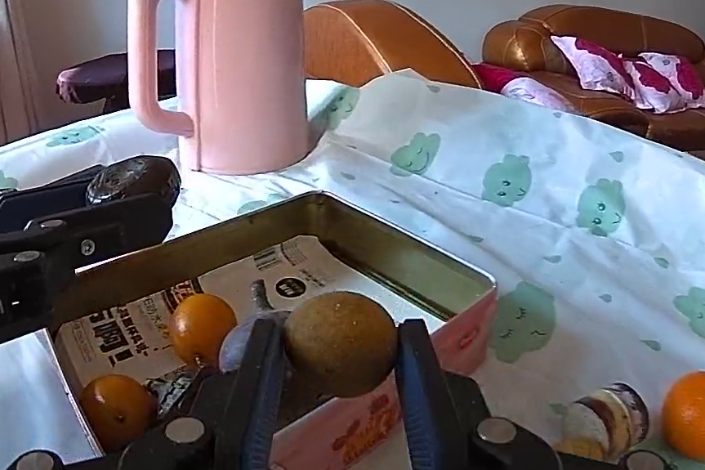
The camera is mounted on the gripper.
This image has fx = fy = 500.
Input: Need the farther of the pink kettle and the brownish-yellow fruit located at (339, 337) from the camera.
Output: The pink kettle
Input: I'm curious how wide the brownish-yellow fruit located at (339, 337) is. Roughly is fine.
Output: 26 mm
